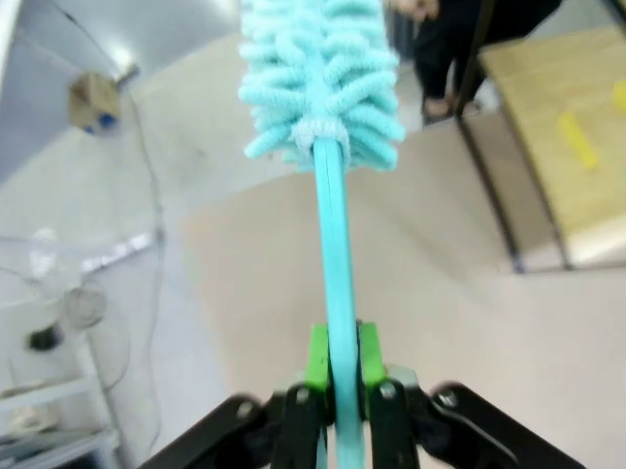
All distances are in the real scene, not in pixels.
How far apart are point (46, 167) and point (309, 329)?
2092 mm

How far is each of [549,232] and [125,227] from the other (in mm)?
1634

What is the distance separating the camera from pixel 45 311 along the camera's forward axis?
1670 millimetres

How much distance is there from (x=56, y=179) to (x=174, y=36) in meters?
1.013

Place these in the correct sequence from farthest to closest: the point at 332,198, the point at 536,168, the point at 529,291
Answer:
the point at 529,291
the point at 536,168
the point at 332,198

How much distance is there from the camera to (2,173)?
1.883m

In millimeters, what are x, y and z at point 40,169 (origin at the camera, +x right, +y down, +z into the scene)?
(-1614, -387, 1780)

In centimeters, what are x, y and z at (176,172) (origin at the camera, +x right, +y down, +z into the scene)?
(-58.3, -26.5, 151.7)

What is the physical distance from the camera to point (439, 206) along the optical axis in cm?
42.4

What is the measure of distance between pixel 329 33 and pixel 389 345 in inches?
14.42

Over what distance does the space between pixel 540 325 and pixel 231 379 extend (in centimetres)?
39.8

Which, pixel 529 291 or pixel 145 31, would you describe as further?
pixel 145 31

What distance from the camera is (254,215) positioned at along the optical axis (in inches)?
18.84

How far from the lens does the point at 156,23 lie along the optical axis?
1.629 m

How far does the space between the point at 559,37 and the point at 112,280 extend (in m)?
1.782

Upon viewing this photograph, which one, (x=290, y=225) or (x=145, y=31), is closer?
(x=290, y=225)

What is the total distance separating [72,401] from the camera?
60.75 inches

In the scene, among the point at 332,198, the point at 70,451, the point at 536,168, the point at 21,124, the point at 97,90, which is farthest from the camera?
the point at 21,124

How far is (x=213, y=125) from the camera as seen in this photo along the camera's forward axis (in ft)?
4.907

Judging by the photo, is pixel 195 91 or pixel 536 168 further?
pixel 195 91

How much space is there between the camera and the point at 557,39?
258 mm

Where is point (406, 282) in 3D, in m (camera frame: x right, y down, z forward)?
(0.109, 0.056, 0.424)

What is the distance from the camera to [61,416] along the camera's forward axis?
156.1 cm
